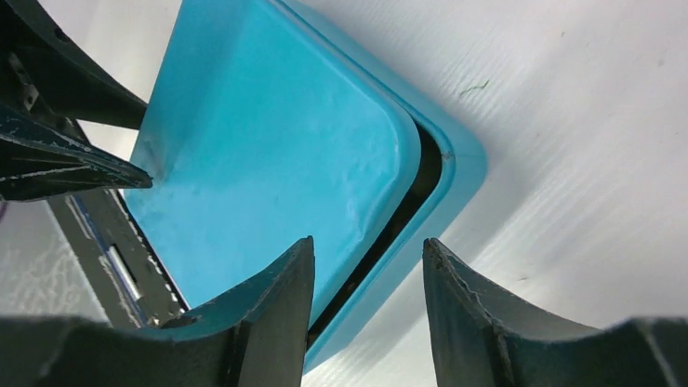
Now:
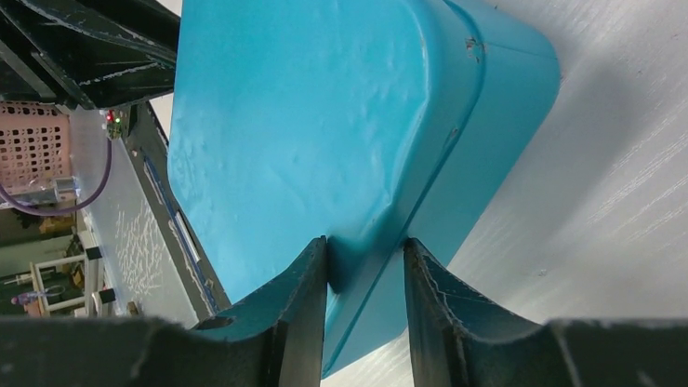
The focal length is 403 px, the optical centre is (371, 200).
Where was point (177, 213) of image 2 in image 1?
[110, 248]
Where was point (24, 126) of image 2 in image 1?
out of view
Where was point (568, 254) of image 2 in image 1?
[545, 261]
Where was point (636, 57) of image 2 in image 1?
[589, 125]
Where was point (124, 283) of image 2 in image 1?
hidden
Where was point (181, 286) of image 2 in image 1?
hidden
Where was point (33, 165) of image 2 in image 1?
out of view
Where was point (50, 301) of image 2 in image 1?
out of view
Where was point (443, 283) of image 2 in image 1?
on the gripper
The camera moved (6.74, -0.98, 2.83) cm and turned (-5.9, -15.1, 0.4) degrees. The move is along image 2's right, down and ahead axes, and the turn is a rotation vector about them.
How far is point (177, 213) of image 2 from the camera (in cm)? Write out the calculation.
Same point in image 1: (110, 248)
Lens distortion: small
Corrected for the turn = (110, 248) rotated by (5.9, 15.1, -0.4) degrees = (243, 204)
Parallax in x = 243 - 177 = 66 px
Pixels from centre = 243 - 371 = -128 px
Depth = (focal length * move right - pixels from centre * move ahead) / parallax = (403 * 6.74 - (-128) * 2.83) / 66 = (2716.22 - (-362.24)) / 66 = 3078.46 / 66 = 46.6 cm
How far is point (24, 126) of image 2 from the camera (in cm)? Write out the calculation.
Same point in image 1: out of view, so can't triangulate
Estimated depth ~ 83.3 cm
